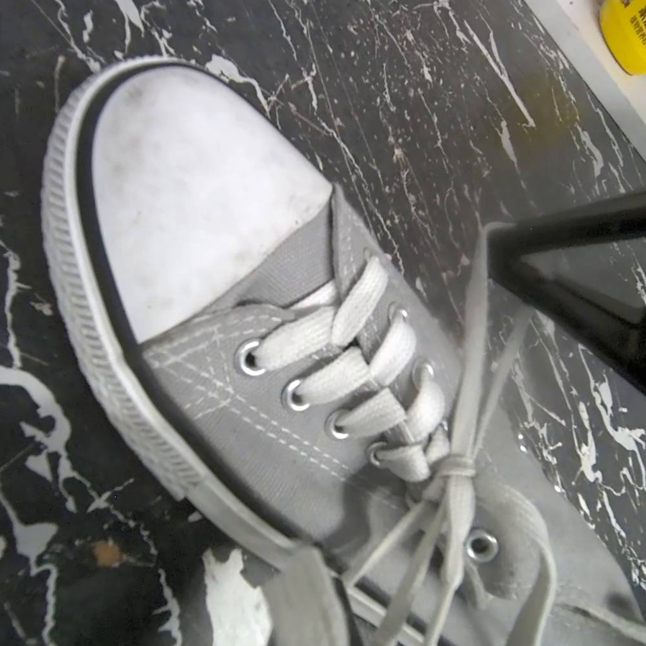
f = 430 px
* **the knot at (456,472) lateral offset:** Right: 4.1 cm
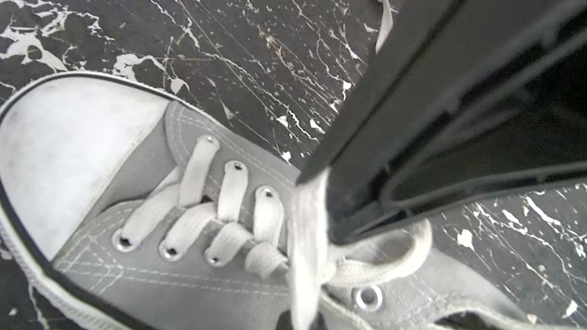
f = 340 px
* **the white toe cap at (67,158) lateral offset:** Left: 8.5 cm
